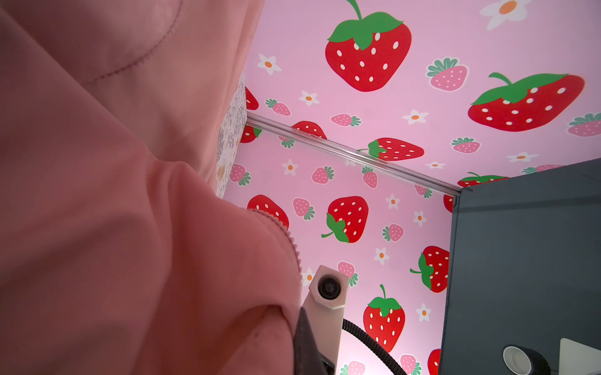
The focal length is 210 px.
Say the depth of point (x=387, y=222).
0.832 m.
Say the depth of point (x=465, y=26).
0.353 m.
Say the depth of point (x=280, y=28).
0.431 m.
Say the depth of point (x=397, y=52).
0.421 m.
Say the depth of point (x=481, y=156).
0.660 m.
